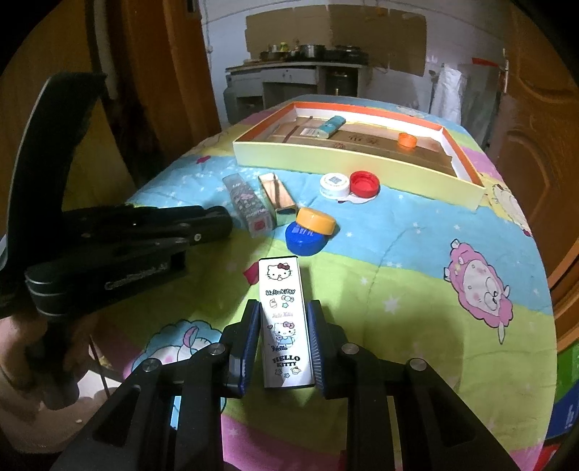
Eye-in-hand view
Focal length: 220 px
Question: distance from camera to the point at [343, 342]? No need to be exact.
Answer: Depth: 8 cm.

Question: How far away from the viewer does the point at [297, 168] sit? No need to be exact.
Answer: About 24 cm from the camera.

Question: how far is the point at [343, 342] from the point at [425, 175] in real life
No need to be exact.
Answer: It comes to 19 cm.

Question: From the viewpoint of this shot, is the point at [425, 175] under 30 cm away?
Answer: yes

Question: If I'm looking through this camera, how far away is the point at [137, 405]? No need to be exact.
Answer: About 4 cm from the camera.

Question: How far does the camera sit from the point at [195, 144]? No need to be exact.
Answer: I'd say 35 cm.

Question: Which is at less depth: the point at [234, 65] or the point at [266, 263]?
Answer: Closer: the point at [266, 263]

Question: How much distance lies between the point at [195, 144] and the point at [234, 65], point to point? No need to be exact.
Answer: The distance is about 252 cm.

